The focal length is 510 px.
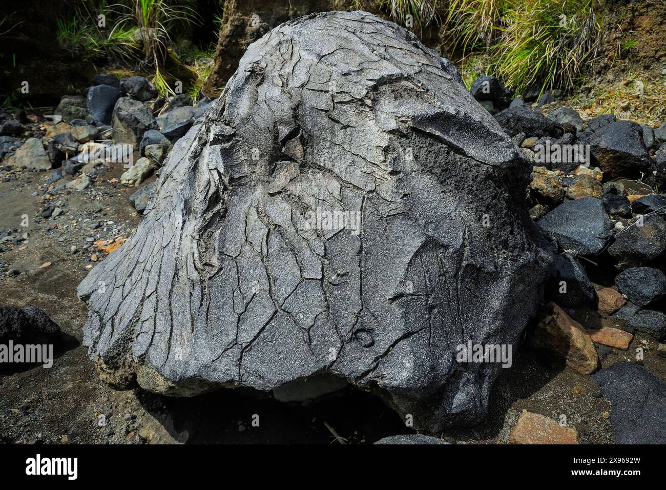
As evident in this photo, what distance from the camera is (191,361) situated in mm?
2004

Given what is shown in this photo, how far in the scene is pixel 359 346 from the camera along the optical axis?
1937 mm

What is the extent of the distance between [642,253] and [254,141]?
2.18 meters

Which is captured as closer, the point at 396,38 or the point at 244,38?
the point at 396,38

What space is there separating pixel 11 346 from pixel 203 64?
4545 mm

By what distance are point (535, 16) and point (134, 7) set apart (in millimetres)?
4453

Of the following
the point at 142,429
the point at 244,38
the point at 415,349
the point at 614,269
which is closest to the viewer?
the point at 415,349

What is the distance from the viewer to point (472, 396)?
2.05 meters

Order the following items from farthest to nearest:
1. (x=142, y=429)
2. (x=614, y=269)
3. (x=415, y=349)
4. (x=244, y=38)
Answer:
(x=244, y=38) > (x=614, y=269) > (x=142, y=429) > (x=415, y=349)

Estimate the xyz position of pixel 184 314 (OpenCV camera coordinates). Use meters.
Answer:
(-0.61, 0.29, 2.08)

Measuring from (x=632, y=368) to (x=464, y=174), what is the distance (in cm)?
121

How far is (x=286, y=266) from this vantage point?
2016mm

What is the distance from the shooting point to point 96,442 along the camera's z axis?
233 centimetres

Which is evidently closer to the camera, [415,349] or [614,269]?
[415,349]

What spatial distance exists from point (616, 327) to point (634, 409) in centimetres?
58

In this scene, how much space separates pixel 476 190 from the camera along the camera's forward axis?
2084 millimetres

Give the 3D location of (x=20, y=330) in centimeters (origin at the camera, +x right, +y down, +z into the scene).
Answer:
(-162, 44, 264)

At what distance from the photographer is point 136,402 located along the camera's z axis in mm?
2506

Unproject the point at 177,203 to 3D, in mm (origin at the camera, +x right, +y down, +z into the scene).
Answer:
(-700, -185, 2277)

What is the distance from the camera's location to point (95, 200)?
4.11 m

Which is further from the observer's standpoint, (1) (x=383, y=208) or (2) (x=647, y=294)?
(2) (x=647, y=294)

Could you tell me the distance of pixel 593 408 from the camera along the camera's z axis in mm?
2184

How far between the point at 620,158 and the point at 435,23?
9.16ft
